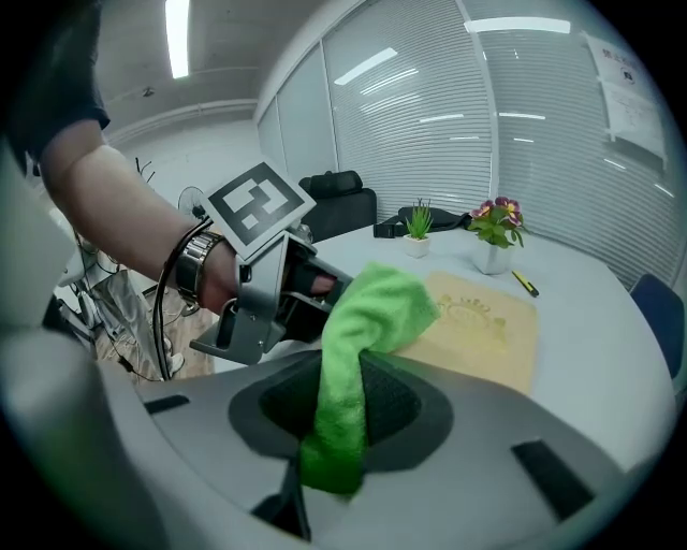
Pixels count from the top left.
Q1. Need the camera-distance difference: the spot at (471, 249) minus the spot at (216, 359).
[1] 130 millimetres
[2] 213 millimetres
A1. 2

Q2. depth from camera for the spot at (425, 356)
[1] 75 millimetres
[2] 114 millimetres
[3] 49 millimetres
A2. 2

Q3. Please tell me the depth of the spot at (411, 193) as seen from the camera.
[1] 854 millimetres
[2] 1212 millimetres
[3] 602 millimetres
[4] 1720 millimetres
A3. 1

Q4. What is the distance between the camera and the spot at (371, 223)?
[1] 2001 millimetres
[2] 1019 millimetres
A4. 2

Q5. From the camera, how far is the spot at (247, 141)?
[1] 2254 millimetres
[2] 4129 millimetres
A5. 1

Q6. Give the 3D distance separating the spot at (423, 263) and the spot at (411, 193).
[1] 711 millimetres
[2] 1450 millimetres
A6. 1

